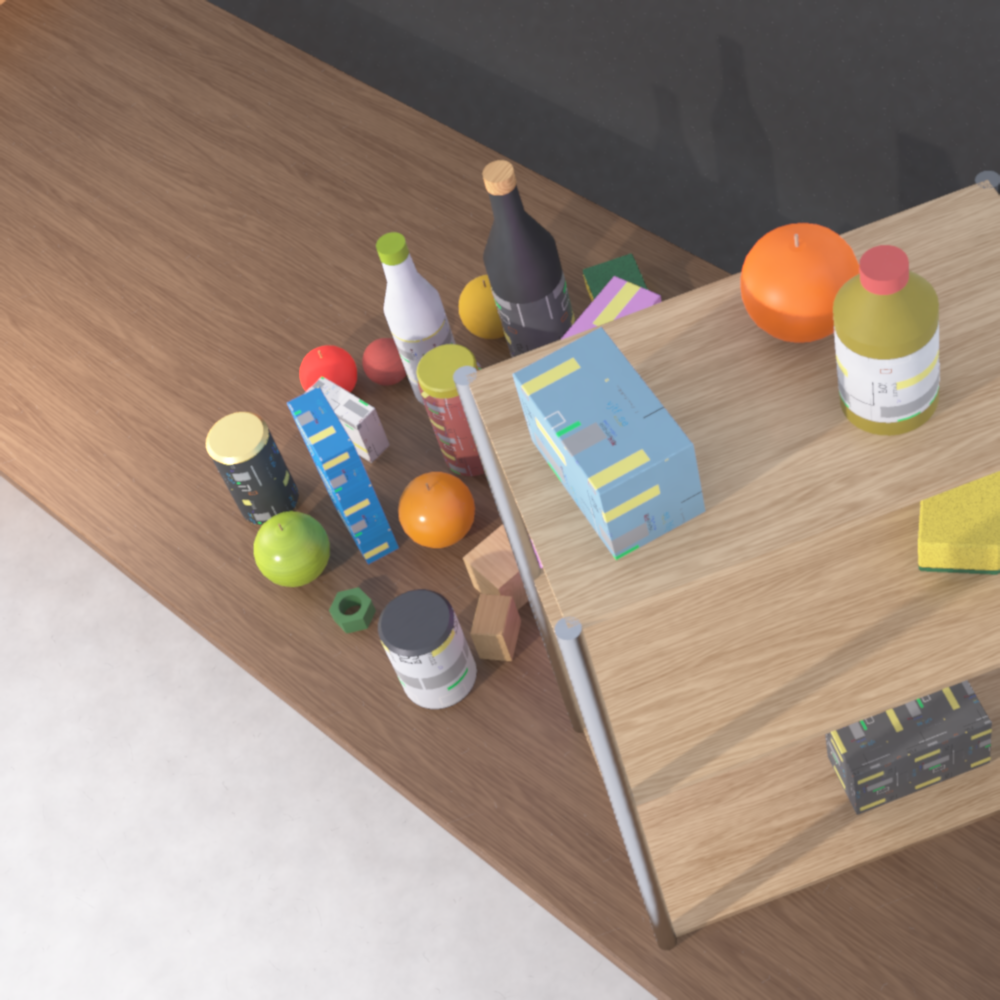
Q1. Does the width of the bottle near [887, 345] exceed 8.8 centimetres?
A1. no

Q2. Checking: how far is the bottle near [887, 345] from my camera right now? (in centimetres) No need to be exact.
A2. 115

Q3. width of the can near [252, 467]? (in centimetres) No need to be exact.
A3. 6

Q4. Set the gripper width for the nut: how wide is it? (in centimetres) No need to be exact.
A4. 5

Q5. How long is the can near [252, 467]? (in centimetres) No need to be exact.
A5. 12

